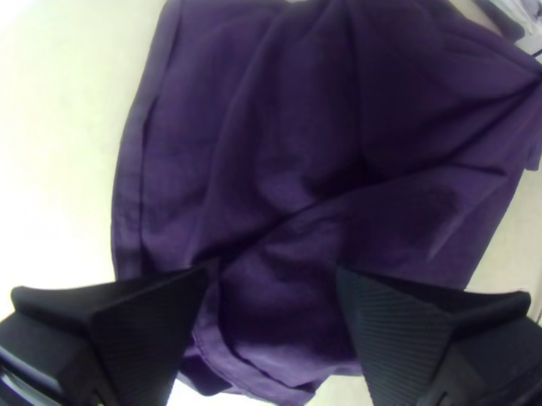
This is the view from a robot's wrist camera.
### Give me the range from the camera to point (x=53, y=256). Report lengths in centimeters. Just the number.
12.4

### Roughly how far is point (x=315, y=9) from point (x=276, y=204) in the actual scene? Report lengths in centimeters. Just the number.
14.1

### Given 7 cm, is point (x=464, y=59) nearer the camera than that? Return a boolean.
False

